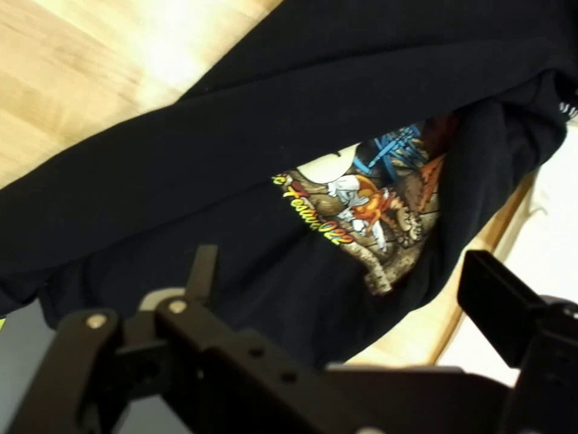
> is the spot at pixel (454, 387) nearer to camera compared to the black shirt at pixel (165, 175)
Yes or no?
Yes
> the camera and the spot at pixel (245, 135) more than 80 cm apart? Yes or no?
No
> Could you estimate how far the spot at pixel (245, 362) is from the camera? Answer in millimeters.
That's 86 mm.
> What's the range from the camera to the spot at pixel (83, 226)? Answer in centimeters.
30.4 cm from the camera.
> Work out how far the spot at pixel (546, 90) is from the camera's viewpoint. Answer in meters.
Roughly 0.296 m from the viewpoint.
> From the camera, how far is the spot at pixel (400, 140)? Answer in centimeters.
Close to 33.9 cm.
